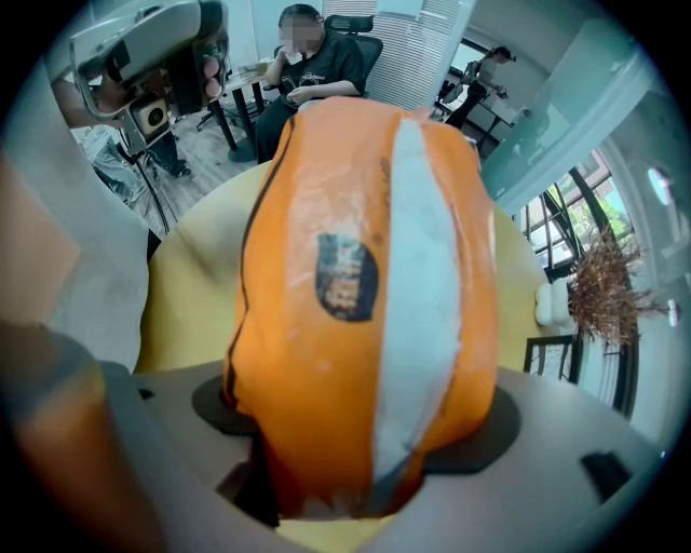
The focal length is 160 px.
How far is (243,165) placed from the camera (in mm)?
1376

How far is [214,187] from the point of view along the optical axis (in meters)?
1.253
